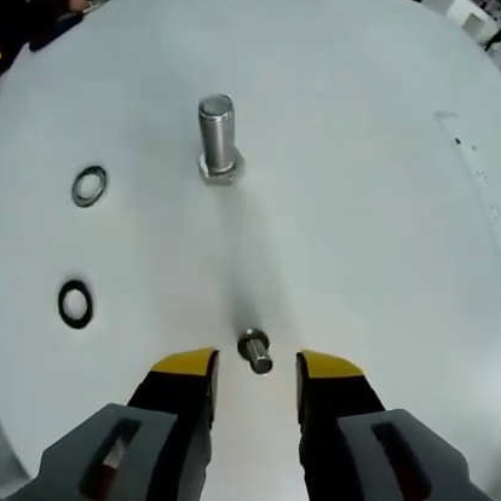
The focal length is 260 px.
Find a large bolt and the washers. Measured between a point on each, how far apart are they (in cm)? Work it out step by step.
Large bolt: pixel (216, 140), depth ≈ 13.4 cm
Washers: pixel (76, 304), depth ≈ 15.3 cm
Difference across the image ≈ 14.6 cm
Depth difference = 15.3 - 13.4 = 1.9 cm
Total distance = sqrt(difference across the image^2 + depth difference^2) = sqrt(14.6^2 + 1.9^2) = 14.7 cm
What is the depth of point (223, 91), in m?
0.199
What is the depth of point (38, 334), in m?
0.144
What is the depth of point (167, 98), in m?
0.195
